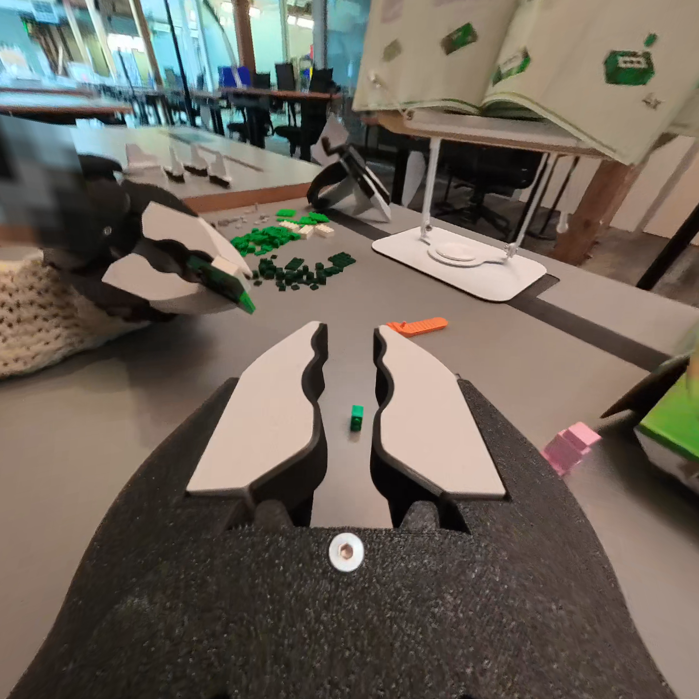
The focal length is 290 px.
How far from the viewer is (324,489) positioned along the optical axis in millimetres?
180

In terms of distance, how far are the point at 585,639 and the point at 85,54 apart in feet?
22.579

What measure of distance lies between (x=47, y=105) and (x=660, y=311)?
300.1 cm

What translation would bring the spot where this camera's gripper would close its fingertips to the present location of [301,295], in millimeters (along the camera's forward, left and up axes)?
(207, 57, 54)

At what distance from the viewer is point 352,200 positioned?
0.660 metres

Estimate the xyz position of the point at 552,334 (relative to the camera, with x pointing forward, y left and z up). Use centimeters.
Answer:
(31.2, -21.5, 1.6)

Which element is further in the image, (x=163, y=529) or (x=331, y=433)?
(x=331, y=433)

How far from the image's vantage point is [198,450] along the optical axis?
0.231 ft

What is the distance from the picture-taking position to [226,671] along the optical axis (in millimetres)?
38

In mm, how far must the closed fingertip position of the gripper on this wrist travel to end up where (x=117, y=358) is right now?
234

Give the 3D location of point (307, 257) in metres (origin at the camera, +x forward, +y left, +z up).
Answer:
(0.428, 0.061, 0.134)

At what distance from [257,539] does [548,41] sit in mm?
410

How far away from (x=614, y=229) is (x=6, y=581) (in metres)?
3.989

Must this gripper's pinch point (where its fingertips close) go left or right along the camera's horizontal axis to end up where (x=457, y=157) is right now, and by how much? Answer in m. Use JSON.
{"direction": "right", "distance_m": 0.617}

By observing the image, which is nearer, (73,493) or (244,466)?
(244,466)

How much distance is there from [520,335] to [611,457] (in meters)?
0.138

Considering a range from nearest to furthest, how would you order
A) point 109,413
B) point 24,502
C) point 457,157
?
point 24,502 < point 109,413 < point 457,157

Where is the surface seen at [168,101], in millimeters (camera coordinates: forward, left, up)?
(4449, 2742, 3769)

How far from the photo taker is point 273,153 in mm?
915

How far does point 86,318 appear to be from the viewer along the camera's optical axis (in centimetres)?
24.6

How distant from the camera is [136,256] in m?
0.205

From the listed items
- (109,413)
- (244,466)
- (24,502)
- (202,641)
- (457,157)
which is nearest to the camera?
(202,641)

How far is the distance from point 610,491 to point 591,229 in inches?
95.53

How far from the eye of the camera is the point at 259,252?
426 millimetres

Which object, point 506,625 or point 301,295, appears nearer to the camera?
point 506,625

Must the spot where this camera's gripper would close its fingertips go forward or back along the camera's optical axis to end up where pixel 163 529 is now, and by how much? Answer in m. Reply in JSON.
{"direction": "back", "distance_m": 0.088}

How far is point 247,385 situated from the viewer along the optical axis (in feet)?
0.296
